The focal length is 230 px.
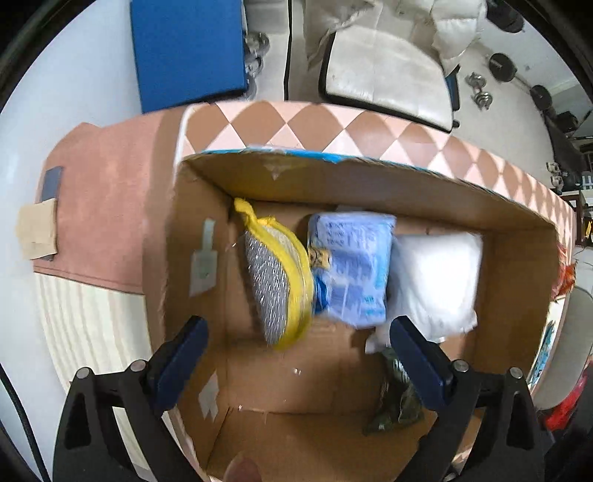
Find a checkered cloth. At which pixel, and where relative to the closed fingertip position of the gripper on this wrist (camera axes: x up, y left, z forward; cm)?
(334, 122), offset (17.1, -4.1, 8.5)

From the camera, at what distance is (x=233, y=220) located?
0.678 feet

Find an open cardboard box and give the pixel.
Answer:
(519, 282)

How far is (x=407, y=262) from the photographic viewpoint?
17.5 centimetres

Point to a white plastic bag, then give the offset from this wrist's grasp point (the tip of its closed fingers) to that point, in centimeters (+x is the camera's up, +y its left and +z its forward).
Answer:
(434, 278), offset (0.9, -12.0, 4.0)

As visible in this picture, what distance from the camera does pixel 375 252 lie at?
169 mm

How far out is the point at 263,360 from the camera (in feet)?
0.715

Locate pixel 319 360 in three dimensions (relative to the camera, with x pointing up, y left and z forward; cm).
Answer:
(-11.8, -2.5, 21.9)

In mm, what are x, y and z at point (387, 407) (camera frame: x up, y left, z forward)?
(-169, -98, 186)

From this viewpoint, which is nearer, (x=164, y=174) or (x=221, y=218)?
(x=221, y=218)

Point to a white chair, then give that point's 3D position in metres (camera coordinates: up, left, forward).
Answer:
(386, 71), at (0.545, -0.274, 0.494)

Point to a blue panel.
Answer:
(189, 52)

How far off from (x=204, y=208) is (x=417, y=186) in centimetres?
14.6

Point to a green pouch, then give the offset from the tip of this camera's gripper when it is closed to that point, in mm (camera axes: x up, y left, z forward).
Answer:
(398, 400), offset (-119, -105, 46)

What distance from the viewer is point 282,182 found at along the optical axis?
0.152m

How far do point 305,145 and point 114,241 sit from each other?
0.858 ft

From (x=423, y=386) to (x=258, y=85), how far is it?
0.676 metres

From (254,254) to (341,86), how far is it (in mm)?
576

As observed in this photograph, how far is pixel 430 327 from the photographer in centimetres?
17.4

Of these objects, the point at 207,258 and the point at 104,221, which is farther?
the point at 104,221

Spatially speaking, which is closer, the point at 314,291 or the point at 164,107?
the point at 314,291

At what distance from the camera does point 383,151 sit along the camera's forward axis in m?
0.219

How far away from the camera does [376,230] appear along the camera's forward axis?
0.168 meters
